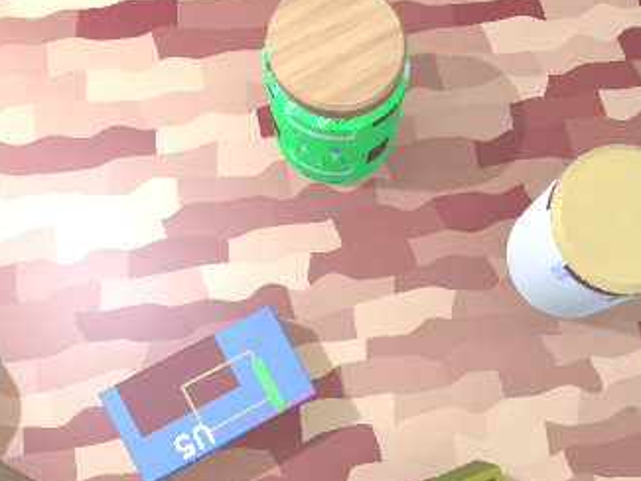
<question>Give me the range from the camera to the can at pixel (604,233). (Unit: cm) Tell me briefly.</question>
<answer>Along the camera's viewing axis, the can at pixel (604,233) is 40.1cm out.</answer>
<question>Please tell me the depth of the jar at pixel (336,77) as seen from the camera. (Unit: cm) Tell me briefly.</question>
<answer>The distance between the lens and the jar at pixel (336,77) is 40.5cm.</answer>
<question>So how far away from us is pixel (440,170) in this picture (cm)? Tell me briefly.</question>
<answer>In camera coordinates, pixel (440,170) has a depth of 52.2cm.</answer>
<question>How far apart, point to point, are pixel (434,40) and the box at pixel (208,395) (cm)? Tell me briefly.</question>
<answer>Going straight from pixel (434,40) to the box at pixel (208,395) covers 25.4cm.</answer>
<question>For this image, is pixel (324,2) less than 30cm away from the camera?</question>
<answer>no</answer>
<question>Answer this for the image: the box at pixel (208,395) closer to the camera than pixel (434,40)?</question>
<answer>yes</answer>
